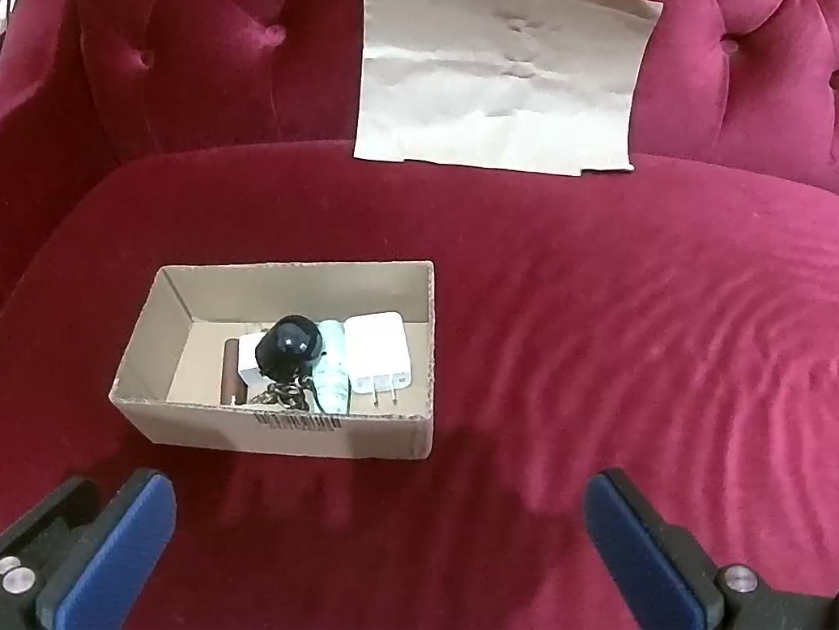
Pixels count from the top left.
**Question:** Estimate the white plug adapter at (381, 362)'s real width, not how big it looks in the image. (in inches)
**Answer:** 1.7 in

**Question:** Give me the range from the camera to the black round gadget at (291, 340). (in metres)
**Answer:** 0.332 m

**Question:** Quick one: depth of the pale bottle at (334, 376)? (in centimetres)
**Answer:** 34.5 cm

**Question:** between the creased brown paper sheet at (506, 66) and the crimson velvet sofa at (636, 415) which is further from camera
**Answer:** the creased brown paper sheet

